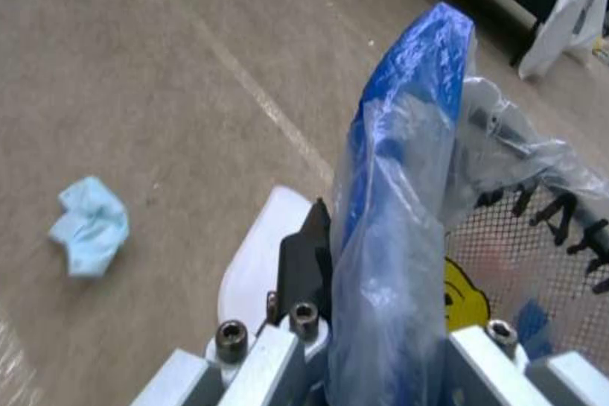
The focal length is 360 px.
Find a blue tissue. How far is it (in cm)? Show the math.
Location: (94, 228)
Opposite edges: (70, 186), (108, 265)
Apparent size = √((108 − 70)² + (265 − 186)²) = 88 px
True size ≈ 11.3 cm
Depth = focal length × true size / apparent size = 360 × 11.3 / 88 = 46.2 cm
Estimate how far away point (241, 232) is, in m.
0.552
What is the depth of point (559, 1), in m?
1.595
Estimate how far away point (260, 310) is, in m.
0.480
